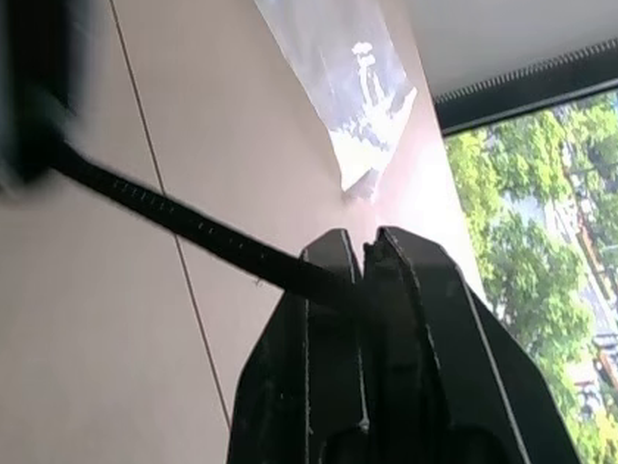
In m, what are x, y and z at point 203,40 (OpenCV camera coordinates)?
(-0.057, -0.104, 0.307)

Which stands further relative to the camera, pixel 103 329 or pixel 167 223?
pixel 103 329

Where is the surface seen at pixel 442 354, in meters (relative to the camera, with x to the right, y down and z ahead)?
(0.014, 0.013, 0.064)

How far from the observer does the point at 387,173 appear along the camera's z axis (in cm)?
46.2

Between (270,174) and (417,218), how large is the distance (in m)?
0.197

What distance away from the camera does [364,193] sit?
42.2 cm

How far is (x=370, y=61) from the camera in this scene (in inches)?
18.14

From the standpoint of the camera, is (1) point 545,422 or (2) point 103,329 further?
(2) point 103,329

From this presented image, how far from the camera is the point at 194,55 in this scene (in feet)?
0.985

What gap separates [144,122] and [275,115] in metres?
0.106

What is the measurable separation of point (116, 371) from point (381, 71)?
0.344 meters

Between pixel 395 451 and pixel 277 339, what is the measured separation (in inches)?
0.70

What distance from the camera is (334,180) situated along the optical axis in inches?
15.43

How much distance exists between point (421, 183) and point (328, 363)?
0.471 m

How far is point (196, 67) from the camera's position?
0.300 metres

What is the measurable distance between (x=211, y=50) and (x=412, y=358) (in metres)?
0.277

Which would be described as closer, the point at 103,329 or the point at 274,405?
the point at 274,405

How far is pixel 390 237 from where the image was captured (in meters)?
0.085

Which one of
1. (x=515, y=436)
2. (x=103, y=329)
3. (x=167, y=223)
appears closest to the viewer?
(x=515, y=436)

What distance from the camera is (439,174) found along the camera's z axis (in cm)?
58.2

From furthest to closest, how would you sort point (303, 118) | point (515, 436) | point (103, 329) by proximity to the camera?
point (303, 118)
point (103, 329)
point (515, 436)

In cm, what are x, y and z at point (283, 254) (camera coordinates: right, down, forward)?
(-0.3, 0.3, 7.9)

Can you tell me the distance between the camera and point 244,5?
0.338 meters
